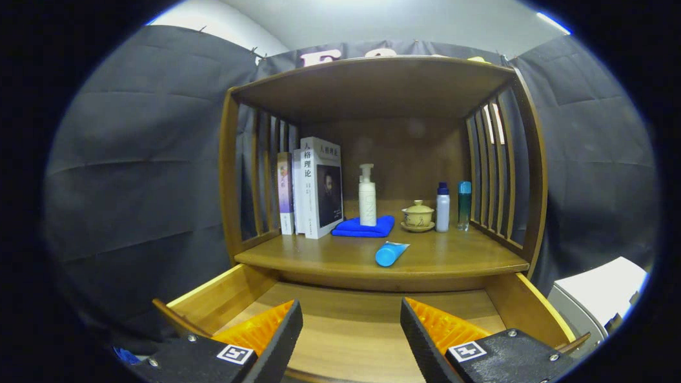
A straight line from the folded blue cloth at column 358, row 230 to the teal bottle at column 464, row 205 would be 29.1 centimetres long.
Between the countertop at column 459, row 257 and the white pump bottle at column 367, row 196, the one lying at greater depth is the white pump bottle.
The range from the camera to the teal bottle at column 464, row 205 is 48.8 centimetres.
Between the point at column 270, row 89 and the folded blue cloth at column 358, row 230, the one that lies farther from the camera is the folded blue cloth at column 358, row 230.
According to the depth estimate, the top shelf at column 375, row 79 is 35.0 centimetres from the camera.
